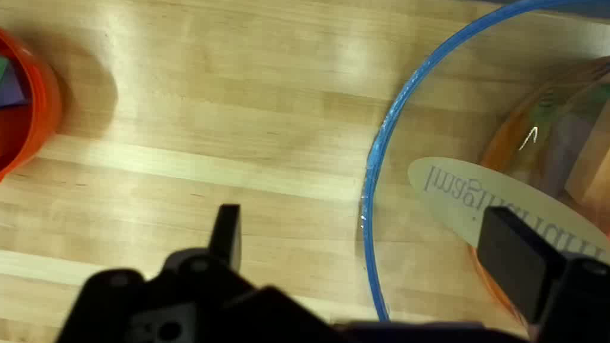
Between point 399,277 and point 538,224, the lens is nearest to point 538,224.
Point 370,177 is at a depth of 41.7 centimeters.
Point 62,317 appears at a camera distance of 46.1 centimeters.
